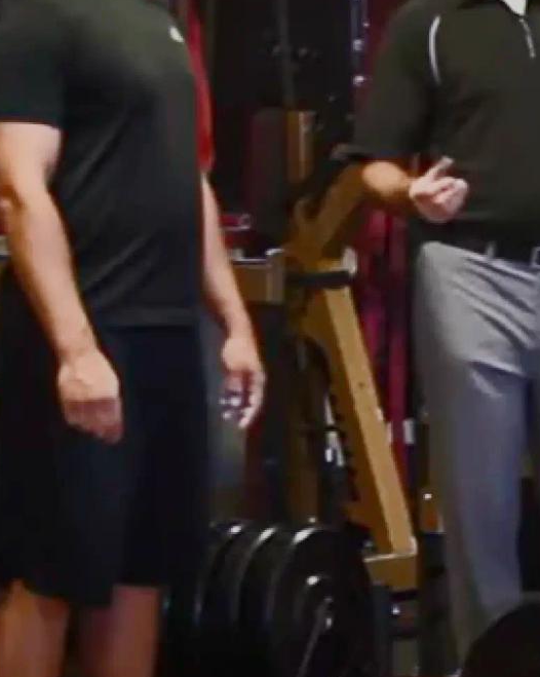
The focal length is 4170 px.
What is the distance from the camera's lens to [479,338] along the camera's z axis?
6586 millimetres

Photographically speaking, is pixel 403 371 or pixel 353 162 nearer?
pixel 353 162

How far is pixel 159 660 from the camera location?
837 centimetres

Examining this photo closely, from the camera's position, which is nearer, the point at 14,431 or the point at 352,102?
the point at 14,431

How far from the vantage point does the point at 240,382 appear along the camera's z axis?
5.57 m

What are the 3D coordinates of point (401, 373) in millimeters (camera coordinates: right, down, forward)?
(315, 83, 9967)

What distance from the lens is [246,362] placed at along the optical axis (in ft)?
18.2

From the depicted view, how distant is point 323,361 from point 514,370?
2232 mm

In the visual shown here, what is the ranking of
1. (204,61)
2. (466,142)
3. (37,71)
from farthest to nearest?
1. (204,61)
2. (466,142)
3. (37,71)

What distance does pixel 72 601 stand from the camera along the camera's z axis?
5.38 meters

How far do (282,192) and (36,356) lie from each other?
3.54m

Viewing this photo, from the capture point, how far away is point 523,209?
658 centimetres

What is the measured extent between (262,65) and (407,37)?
400cm

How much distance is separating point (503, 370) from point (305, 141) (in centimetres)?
242

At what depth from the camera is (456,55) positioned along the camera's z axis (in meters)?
6.71

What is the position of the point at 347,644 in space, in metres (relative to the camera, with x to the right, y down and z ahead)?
(0.15, 0.60, 8.27)

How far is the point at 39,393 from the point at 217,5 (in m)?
5.33

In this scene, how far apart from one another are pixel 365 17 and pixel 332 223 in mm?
2068

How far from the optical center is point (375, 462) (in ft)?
28.4

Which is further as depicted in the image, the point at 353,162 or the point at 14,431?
the point at 353,162

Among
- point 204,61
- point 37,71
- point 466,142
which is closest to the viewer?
point 37,71

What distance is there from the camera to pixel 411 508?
977 cm

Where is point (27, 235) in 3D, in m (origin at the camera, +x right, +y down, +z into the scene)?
(-0.31, -0.13, 5.24)
